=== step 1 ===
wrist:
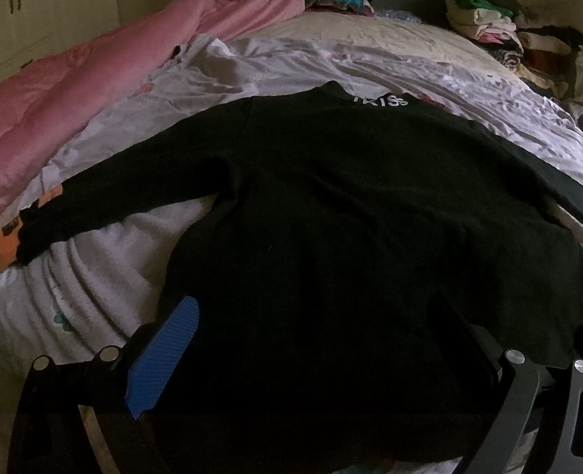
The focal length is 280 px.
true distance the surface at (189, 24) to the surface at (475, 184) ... 80.0 centimeters
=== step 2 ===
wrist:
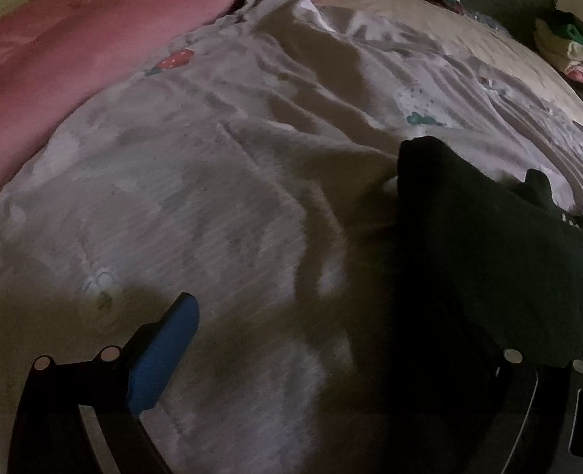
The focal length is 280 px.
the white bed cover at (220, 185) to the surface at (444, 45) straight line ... 48.0 centimeters
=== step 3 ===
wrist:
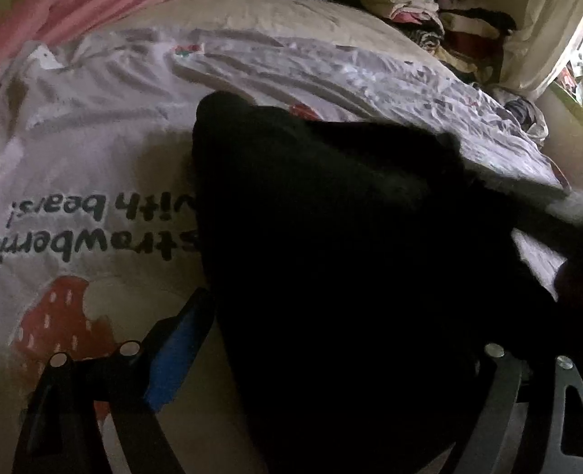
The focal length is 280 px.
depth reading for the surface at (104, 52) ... 27.1 centimeters
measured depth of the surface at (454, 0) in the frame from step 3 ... 97.5 centimeters
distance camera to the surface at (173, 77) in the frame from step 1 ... 49.9 centimeters
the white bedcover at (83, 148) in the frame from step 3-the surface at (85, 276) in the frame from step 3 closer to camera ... the surface at (85, 276) in the frame from step 3
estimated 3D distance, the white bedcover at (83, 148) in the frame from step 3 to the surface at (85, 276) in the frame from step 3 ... 11.9 centimeters
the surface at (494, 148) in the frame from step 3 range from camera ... 36.5 centimeters
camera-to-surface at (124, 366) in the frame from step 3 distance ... 6.6 centimeters
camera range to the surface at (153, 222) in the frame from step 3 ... 16.3 centimeters
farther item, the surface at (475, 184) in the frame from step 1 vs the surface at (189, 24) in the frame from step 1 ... the surface at (189, 24) in the frame from step 1
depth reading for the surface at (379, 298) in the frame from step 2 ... 12.8 centimeters
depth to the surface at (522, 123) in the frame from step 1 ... 40.8 centimeters
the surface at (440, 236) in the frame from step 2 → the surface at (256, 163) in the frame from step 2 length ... 10.7 centimeters
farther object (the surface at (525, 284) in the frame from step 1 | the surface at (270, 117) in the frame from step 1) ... the surface at (270, 117) in the frame from step 1
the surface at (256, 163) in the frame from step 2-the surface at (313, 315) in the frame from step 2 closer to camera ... the surface at (313, 315) in the frame from step 2
